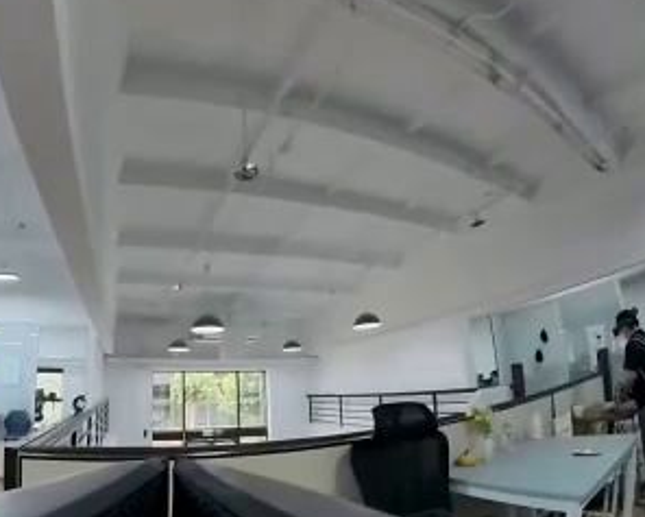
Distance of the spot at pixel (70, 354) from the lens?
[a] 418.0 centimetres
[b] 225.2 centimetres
a
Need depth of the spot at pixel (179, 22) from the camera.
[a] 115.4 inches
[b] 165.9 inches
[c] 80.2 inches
c
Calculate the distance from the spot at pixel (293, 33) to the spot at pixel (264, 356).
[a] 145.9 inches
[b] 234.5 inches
b
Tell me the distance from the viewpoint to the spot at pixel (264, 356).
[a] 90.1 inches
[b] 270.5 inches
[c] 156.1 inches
b
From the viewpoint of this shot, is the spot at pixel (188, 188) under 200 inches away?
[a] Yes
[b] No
a
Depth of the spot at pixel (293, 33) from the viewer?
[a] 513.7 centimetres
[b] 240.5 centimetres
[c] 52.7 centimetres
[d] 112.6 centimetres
b
